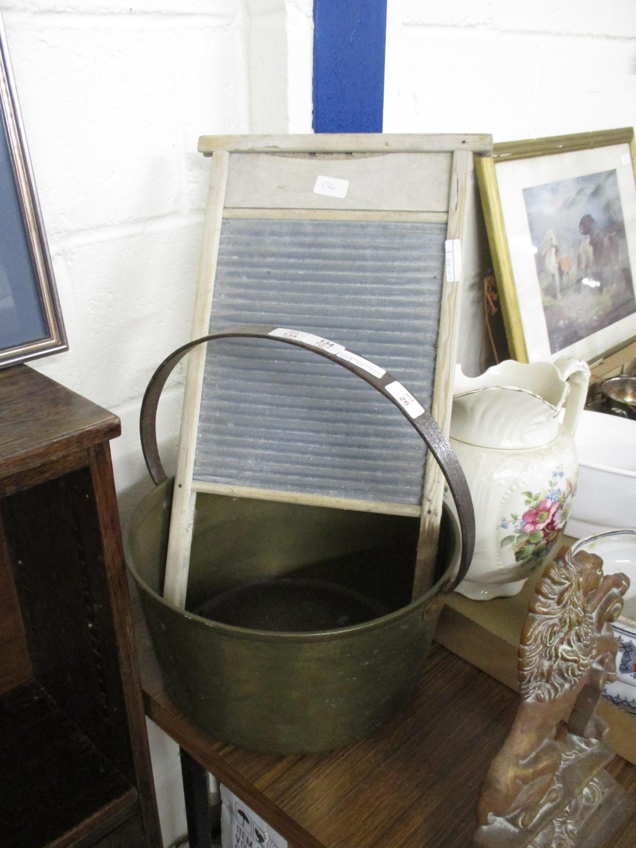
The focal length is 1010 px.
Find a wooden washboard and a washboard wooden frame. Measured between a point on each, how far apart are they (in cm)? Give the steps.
Wooden washboard: at (333, 287), depth ~ 102.5 cm
Washboard wooden frame: at (266, 201), depth ~ 104.8 cm
Offset in the image plane ~ 11.6 cm
Depth offset = 104.8 - 102.5 = 2.3 cm
Straight-line distance = sqrt(offset in the image plane**2 + depth offset**2) = sqrt(11.6**2 + 2.3**2) = 11.8 cm
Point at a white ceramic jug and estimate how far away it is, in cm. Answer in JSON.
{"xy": [516, 465], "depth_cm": 103.9}
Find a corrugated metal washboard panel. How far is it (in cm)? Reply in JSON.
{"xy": [306, 389], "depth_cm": 103.8}
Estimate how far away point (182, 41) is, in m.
1.09
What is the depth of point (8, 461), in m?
0.81
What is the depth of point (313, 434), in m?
1.04
